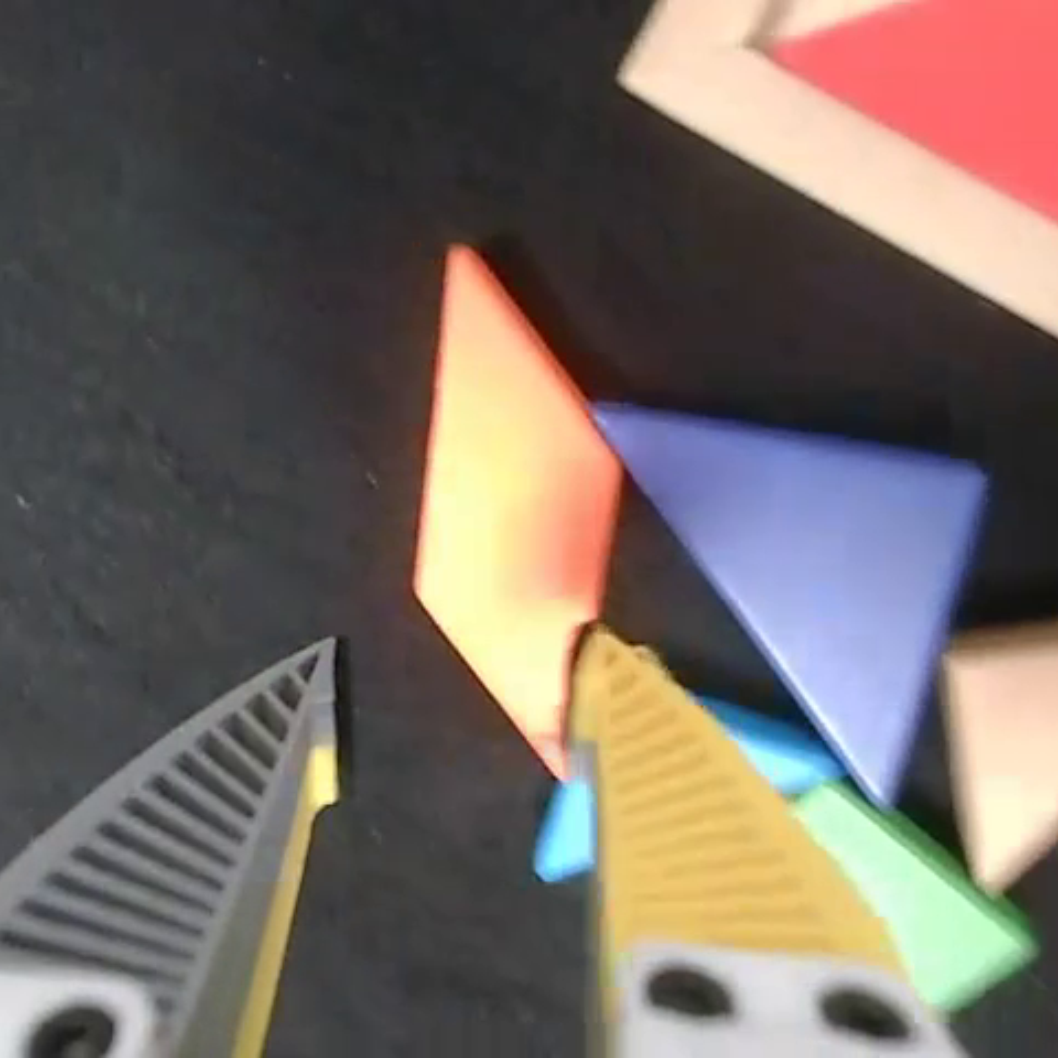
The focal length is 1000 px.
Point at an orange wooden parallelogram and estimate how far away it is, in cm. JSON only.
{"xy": [514, 494], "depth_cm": 13.5}
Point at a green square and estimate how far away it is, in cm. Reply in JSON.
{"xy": [926, 902], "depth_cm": 13.7}
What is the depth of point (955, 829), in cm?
14.0
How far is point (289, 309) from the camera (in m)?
0.129
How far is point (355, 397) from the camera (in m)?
0.130
